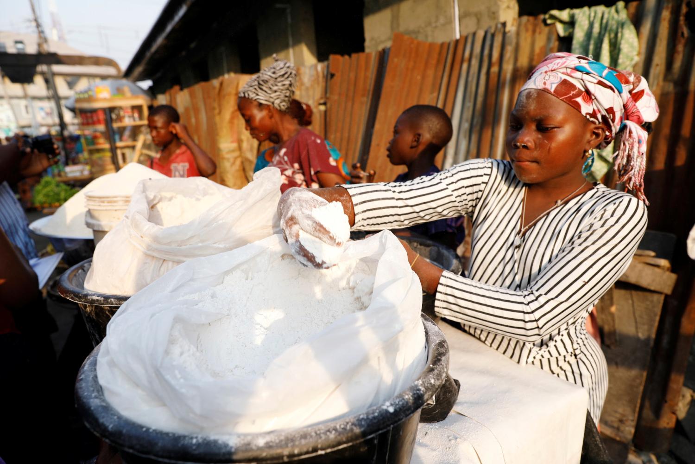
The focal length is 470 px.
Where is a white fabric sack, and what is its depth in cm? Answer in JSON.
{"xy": [291, 376], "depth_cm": 60.4}
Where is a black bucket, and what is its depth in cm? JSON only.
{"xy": [90, 300], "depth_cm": 96.5}
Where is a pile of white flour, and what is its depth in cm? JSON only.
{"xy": [268, 313], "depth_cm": 78.9}
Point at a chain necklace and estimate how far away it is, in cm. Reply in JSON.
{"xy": [544, 212], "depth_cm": 113.3}
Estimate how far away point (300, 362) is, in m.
0.62
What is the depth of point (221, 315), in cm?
75.0
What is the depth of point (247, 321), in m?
0.77
